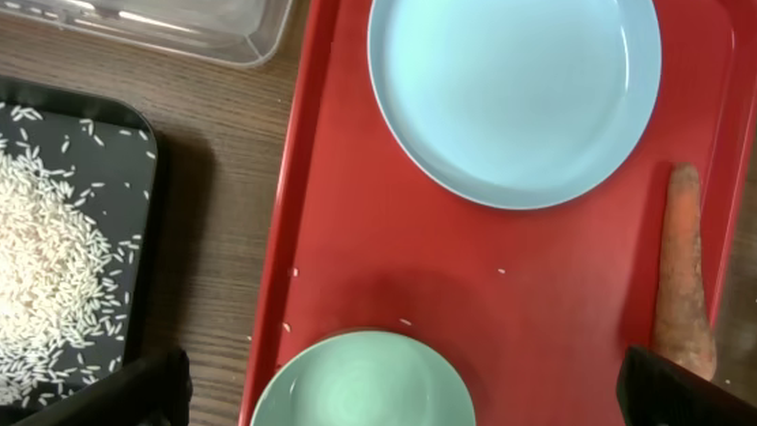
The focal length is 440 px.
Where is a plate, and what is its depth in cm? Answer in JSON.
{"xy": [513, 49], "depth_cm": 27.8}
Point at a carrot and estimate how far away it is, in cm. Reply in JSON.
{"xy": [684, 342], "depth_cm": 27.6}
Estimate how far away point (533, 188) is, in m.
0.281
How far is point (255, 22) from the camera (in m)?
0.250
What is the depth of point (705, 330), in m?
0.277
